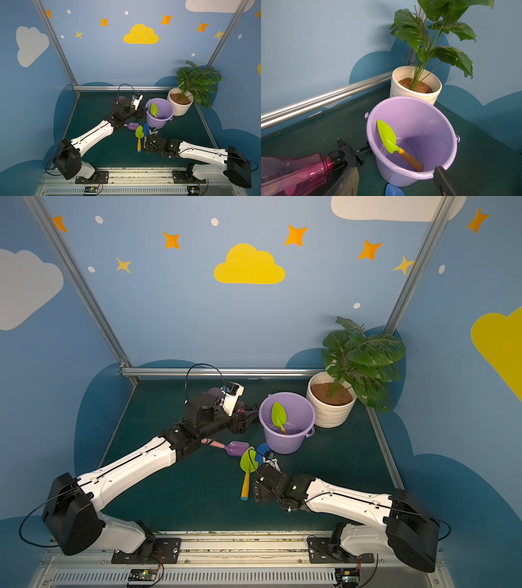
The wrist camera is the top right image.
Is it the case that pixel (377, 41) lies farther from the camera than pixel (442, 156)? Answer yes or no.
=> yes
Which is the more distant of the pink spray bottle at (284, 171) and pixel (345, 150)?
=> pixel (345, 150)
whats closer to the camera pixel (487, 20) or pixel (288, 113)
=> pixel (288, 113)
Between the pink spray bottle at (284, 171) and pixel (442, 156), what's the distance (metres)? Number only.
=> 0.334
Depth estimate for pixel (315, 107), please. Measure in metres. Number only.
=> 0.407
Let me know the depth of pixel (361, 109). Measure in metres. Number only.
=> 0.501
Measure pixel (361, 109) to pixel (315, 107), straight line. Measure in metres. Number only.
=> 0.167
